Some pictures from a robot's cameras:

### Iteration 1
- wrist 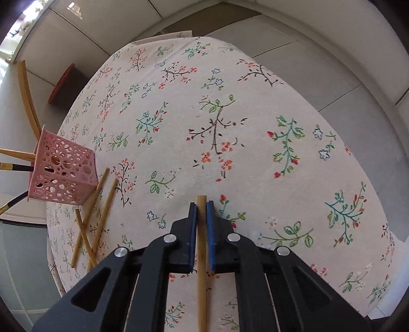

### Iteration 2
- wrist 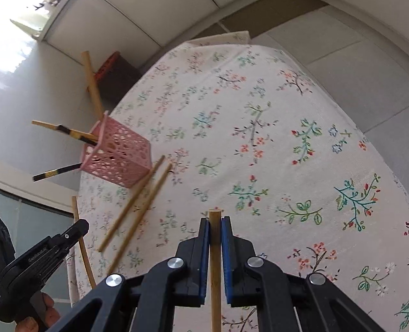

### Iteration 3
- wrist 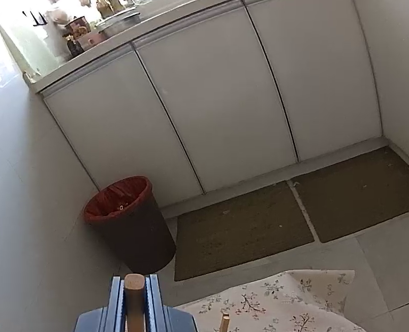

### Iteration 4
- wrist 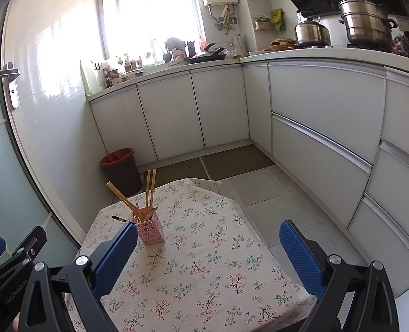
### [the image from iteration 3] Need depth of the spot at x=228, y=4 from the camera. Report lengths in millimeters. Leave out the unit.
943

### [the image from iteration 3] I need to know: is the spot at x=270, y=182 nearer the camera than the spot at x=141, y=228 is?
no

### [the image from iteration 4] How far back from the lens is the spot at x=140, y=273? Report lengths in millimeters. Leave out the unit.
418

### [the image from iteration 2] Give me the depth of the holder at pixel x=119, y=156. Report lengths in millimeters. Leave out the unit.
272

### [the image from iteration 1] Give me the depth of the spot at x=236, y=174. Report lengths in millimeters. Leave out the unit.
127

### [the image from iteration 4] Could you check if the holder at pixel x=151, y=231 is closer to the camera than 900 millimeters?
yes

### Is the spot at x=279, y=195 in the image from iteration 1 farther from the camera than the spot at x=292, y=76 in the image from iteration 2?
no

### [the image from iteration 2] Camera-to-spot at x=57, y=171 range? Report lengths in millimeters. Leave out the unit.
233

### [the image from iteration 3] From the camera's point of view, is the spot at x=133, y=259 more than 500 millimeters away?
yes

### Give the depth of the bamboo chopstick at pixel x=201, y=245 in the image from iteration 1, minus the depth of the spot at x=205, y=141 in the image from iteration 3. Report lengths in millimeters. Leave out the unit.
-1053

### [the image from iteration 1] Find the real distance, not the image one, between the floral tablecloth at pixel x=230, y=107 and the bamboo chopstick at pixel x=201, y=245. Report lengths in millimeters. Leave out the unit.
127

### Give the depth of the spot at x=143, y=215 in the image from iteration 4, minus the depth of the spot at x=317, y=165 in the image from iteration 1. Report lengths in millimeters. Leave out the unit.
419

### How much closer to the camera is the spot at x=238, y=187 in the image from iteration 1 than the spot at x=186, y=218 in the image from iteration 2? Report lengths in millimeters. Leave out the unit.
116

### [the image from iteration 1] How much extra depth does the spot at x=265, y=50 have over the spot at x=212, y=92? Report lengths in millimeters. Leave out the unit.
292

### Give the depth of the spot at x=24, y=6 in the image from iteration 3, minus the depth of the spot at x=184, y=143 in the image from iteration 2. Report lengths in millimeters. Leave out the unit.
834

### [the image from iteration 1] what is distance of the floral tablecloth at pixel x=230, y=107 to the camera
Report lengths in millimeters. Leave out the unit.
142

